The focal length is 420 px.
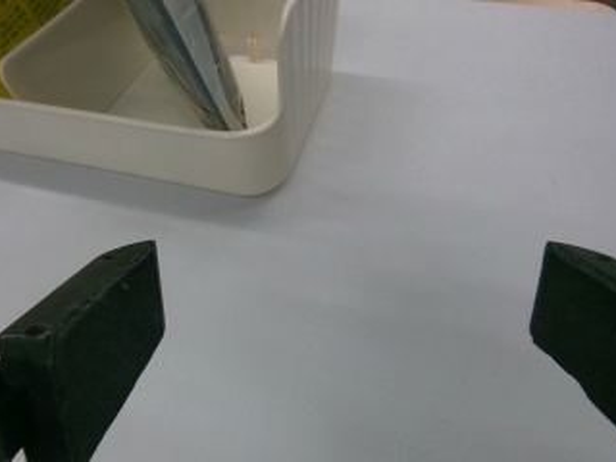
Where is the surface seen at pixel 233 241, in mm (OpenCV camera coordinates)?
(-36, 5, 203)

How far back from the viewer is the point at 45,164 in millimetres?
242

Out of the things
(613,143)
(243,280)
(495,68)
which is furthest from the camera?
(495,68)

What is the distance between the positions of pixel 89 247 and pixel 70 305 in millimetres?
156

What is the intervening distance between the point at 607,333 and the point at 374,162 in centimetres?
16.9

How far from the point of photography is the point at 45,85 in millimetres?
218

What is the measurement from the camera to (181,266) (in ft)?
0.642

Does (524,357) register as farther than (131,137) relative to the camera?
No

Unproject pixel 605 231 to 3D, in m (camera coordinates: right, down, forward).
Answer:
(0.142, 0.000, 0.198)

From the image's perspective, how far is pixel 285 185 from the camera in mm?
224

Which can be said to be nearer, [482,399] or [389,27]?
[482,399]

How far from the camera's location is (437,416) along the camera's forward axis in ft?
0.498

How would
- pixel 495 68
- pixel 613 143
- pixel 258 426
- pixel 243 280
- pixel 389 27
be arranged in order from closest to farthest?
1. pixel 258 426
2. pixel 243 280
3. pixel 613 143
4. pixel 495 68
5. pixel 389 27

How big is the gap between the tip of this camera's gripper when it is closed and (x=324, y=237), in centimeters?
9.0

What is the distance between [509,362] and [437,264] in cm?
5.0

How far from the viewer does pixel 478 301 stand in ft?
0.587

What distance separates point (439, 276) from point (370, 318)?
0.038m

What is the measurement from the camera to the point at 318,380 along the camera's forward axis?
6.36 inches

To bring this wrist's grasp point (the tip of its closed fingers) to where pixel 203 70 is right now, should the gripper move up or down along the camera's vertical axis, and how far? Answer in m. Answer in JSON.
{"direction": "up", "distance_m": 0.067}

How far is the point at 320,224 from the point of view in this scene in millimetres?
207

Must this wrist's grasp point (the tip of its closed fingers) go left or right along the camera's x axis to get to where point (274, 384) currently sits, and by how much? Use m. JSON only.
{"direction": "left", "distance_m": 0.022}

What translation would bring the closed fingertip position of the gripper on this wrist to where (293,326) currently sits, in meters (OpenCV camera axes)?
(-0.015, 0.033, 0.063)

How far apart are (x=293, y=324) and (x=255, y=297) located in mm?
22

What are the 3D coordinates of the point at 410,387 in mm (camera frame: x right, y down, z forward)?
(39, 60, 158)

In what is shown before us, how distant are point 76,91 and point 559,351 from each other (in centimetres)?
26.1

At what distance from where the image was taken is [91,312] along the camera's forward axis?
67 mm

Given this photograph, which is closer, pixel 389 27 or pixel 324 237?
pixel 324 237
